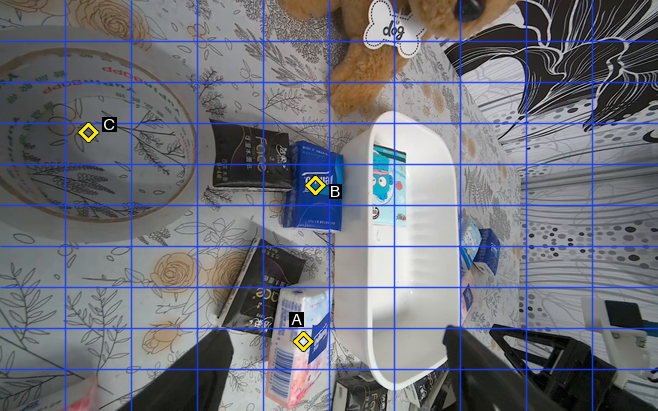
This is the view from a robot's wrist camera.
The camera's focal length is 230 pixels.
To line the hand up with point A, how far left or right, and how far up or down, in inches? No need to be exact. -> The move is 1 inch to the left and 3 inches down.
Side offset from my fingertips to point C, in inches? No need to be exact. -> 6 inches to the left, approximately.
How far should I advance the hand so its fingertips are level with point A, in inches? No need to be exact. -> 2 inches.
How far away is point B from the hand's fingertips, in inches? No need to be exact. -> 5 inches in a straight line.
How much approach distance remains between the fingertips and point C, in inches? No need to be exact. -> It's 3 inches.
